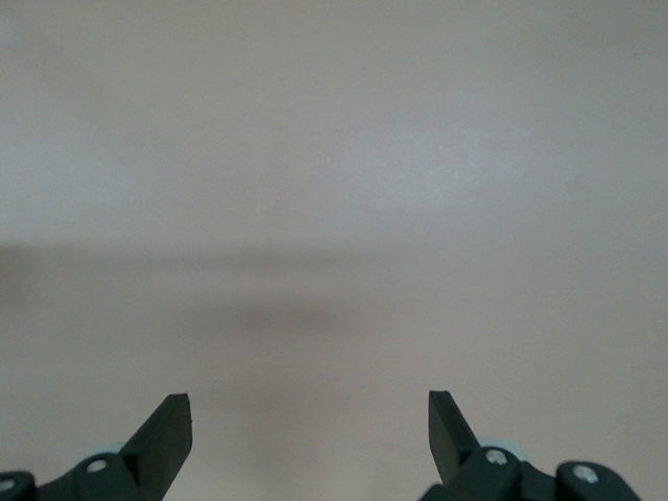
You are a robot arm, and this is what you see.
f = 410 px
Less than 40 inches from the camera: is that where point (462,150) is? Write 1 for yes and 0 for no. 1
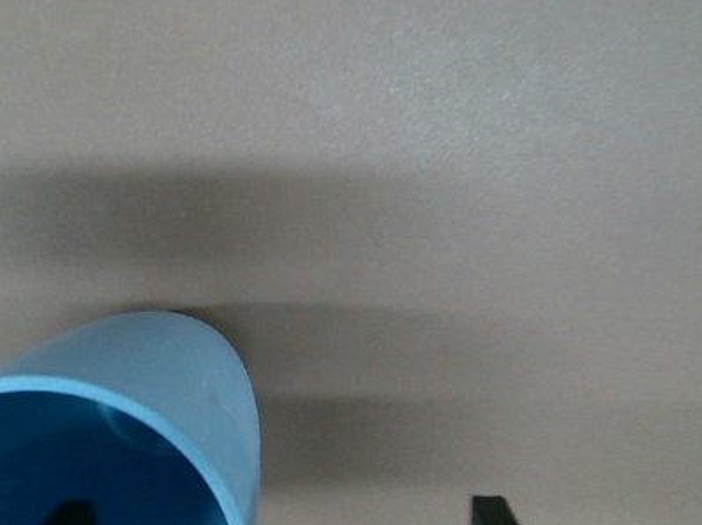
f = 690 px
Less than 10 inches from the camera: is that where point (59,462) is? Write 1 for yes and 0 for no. 1
